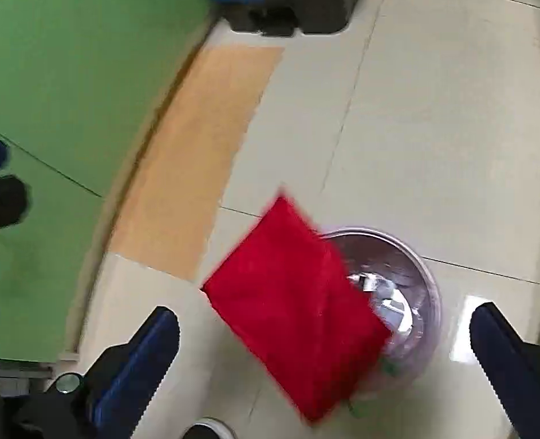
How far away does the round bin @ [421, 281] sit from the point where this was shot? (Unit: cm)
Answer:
40.9 centimeters
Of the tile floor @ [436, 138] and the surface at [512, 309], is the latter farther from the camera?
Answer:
No
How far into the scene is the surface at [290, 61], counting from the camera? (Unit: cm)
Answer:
80.1 centimeters
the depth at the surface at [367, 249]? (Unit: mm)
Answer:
470 millimeters
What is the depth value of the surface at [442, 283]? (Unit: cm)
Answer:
54.5 centimeters
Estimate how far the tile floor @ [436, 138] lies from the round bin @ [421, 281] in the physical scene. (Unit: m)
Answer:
0.349 meters
